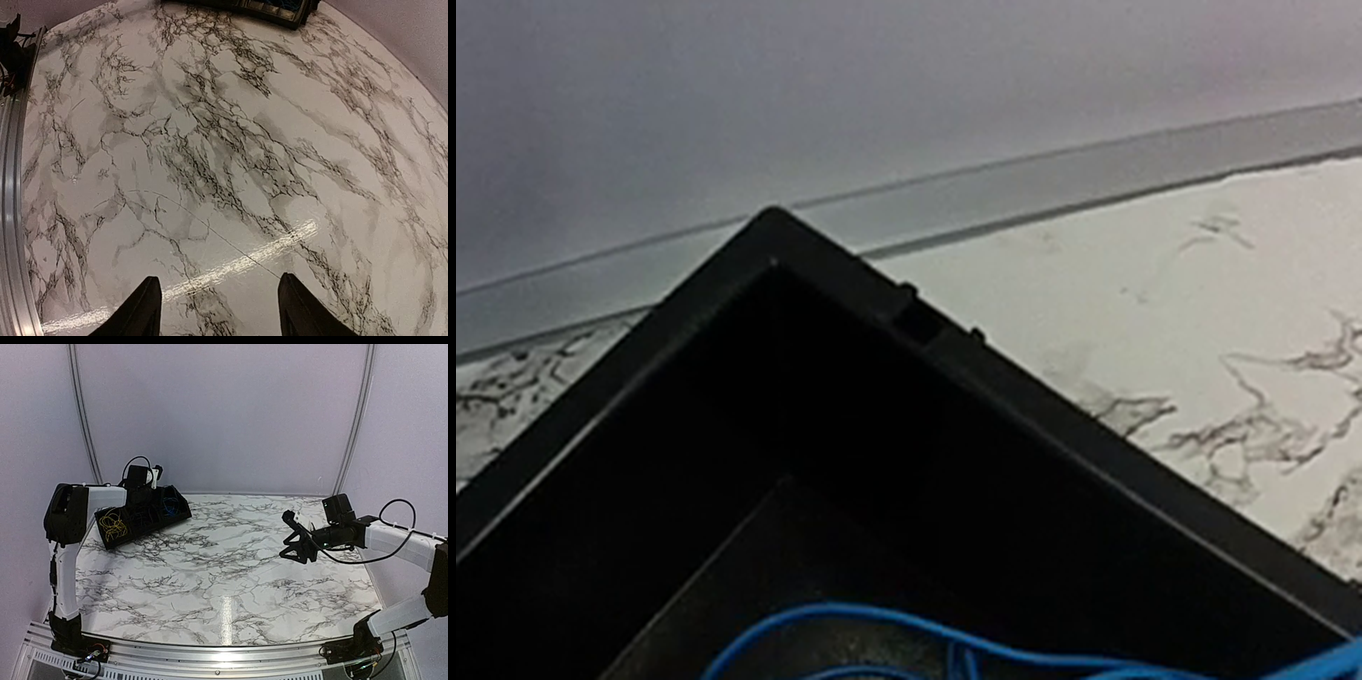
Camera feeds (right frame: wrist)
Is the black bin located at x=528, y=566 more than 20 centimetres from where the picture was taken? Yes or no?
No
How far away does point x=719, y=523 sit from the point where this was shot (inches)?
Roughly 7.9 inches from the viewpoint.
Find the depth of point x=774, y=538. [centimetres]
About 21.2 centimetres from the camera.
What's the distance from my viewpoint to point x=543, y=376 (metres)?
That's 0.235 metres.
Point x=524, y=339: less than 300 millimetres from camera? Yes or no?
Yes
